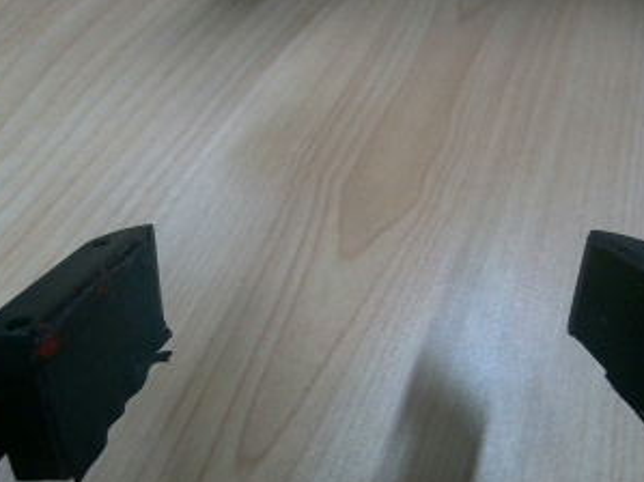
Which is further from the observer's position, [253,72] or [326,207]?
[253,72]

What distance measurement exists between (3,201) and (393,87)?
0.129 meters

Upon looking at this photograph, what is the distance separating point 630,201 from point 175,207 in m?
0.148

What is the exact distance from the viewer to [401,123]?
6.35 inches

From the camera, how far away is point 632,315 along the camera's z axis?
3.15 inches

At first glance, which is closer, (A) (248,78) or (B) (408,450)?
(B) (408,450)

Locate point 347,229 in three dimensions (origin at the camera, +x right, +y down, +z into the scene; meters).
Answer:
(0.008, -0.003, 0.137)

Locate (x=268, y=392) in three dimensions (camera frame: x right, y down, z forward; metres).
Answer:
(-0.013, 0.036, 0.112)

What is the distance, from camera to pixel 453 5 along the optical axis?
0.200 m

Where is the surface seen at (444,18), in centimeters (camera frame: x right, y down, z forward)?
(5.2, -9.4, 19.5)

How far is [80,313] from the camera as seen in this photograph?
0.061 metres

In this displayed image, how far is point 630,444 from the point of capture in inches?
4.57

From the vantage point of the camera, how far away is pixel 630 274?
0.263 ft

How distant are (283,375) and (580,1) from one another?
219mm

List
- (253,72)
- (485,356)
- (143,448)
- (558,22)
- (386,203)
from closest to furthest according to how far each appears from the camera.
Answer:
(143,448) < (485,356) < (386,203) < (253,72) < (558,22)

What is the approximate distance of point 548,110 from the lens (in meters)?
0.174

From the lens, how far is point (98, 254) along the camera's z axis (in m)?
0.073

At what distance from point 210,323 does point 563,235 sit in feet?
0.360

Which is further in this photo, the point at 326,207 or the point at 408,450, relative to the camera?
the point at 326,207

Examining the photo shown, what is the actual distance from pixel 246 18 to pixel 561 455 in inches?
6.92

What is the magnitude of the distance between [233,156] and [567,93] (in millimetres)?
132

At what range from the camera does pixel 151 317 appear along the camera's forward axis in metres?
0.080

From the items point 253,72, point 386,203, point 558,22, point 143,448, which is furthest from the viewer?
point 558,22
